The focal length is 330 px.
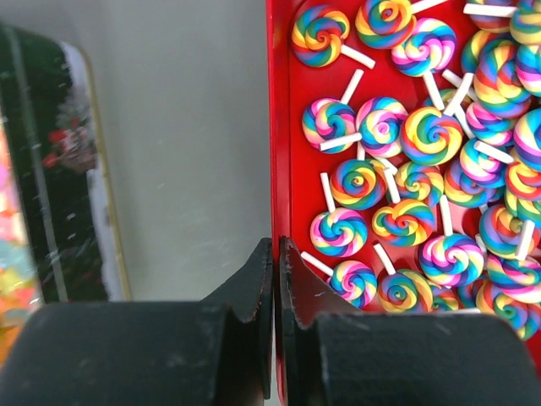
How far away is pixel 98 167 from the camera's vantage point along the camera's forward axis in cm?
18.7

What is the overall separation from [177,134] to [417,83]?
0.12m

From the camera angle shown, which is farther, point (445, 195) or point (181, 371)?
point (445, 195)

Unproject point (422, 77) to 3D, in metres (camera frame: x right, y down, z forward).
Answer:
(0.069, -0.059, 0.153)

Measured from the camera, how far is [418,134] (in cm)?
14.9

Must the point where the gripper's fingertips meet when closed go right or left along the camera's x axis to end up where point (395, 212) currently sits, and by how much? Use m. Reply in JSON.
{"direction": "right", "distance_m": 0.058}

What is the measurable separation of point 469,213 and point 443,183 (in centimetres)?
2.1

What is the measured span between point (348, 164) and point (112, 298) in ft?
0.51

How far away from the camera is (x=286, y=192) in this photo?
17.0 cm

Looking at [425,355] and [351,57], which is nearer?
[425,355]

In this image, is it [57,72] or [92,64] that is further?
[92,64]

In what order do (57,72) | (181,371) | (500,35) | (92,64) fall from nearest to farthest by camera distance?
(181,371), (500,35), (57,72), (92,64)

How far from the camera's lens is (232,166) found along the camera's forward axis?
0.18 metres

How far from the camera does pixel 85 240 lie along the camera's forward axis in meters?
0.18

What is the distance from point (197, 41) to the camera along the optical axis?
169 millimetres

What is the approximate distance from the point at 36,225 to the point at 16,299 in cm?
9.7

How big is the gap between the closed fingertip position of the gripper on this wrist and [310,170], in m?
0.04

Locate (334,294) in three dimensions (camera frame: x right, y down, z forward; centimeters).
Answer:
(1.5, 2.3, 8.5)

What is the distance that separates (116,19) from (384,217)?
175mm

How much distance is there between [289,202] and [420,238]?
67mm

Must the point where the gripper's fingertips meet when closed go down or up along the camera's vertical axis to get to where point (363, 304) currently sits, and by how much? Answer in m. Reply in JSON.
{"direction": "down", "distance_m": 0.033}

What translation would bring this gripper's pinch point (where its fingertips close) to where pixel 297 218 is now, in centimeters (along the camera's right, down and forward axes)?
(1.1, -1.1, 2.5)

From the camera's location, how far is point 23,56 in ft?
0.48

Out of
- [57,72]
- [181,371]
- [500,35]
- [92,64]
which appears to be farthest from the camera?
[92,64]

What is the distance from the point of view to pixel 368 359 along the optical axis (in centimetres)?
3.0

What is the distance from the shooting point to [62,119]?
16.5 centimetres

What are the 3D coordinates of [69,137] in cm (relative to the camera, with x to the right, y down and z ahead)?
(-10.6, -3.4, 16.8)
